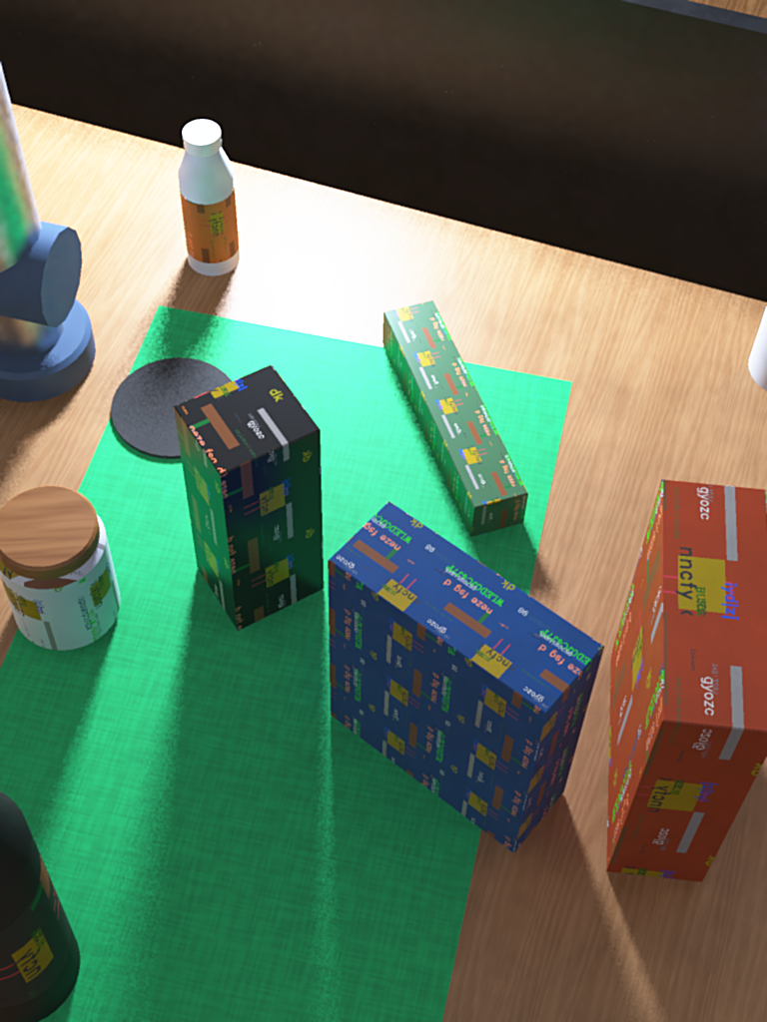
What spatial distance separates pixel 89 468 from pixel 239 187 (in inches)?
13.42

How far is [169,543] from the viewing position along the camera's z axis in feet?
3.69

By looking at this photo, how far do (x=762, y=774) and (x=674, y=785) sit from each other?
7.14 inches

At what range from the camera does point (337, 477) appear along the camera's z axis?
116.5 cm

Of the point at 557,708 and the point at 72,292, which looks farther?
the point at 72,292

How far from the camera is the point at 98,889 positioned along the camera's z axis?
0.96 m

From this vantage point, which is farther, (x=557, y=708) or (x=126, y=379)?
(x=126, y=379)

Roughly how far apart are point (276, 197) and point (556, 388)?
32.9 centimetres

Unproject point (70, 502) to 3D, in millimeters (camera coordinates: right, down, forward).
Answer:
(-214, -6, 1014)

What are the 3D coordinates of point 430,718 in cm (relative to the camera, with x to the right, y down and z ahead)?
(3.0, 13.0, 93.2)

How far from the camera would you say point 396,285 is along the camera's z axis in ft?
4.23

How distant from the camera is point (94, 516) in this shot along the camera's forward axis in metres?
1.01

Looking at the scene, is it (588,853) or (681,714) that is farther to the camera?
(588,853)

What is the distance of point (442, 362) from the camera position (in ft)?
3.89

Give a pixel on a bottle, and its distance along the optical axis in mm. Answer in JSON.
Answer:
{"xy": [208, 201], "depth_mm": 1221}

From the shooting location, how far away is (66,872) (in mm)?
971

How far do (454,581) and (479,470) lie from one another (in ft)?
0.85

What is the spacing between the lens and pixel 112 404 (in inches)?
47.17
